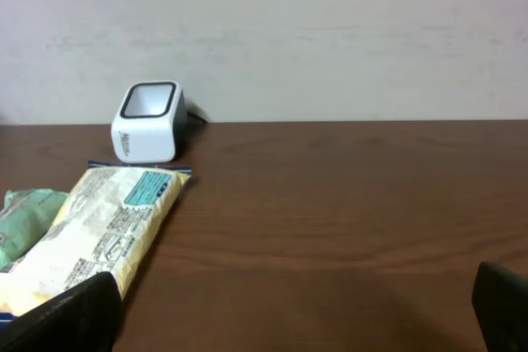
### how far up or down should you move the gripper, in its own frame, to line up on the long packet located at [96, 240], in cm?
It's 11.7 cm down in the gripper's frame.

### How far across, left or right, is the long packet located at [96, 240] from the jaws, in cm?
18.0 cm left or so.

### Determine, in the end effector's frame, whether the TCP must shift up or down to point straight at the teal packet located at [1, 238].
It's down in the gripper's frame.

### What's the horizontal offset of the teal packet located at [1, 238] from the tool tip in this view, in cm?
27.3 cm left, approximately.

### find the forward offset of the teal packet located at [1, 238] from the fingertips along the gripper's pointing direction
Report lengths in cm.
Approximately 19.5 cm.

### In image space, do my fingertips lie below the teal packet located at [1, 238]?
Yes.

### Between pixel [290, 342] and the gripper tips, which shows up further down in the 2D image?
Pixel [290, 342] is further down in the 2D image.

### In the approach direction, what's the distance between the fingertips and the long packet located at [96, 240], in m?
Approx. 0.192 m.

